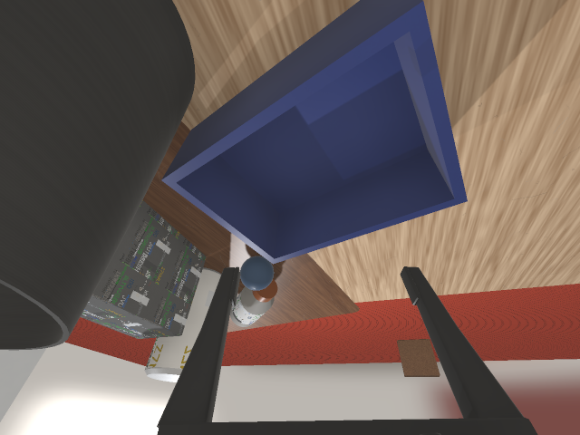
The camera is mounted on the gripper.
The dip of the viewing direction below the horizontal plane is 41°.
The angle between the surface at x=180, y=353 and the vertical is 0°.
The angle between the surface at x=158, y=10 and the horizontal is 86°.
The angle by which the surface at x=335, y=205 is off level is 90°.
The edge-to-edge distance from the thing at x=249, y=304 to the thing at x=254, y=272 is 0.5 cm.
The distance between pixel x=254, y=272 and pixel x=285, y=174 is 12.7 cm.
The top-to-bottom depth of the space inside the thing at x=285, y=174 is 5.0 cm.
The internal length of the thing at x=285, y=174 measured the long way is 13.1 cm.
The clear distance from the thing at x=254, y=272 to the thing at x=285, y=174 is 6.7 cm.
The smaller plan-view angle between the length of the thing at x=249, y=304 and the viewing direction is 22°.
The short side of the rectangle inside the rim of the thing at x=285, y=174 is 9.6 cm.
